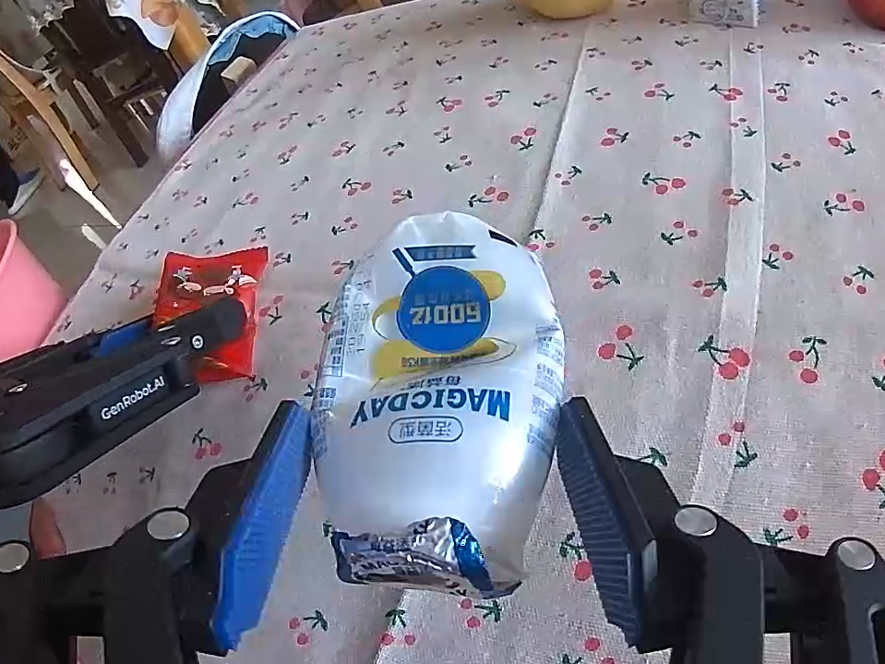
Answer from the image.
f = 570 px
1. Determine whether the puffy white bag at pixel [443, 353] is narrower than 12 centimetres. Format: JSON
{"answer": true}
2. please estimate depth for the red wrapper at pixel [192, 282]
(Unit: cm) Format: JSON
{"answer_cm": 24.3}
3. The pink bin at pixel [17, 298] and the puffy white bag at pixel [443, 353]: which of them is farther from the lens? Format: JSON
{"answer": "pink bin"}
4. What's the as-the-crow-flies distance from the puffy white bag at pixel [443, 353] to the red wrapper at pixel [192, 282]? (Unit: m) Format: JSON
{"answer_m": 0.166}
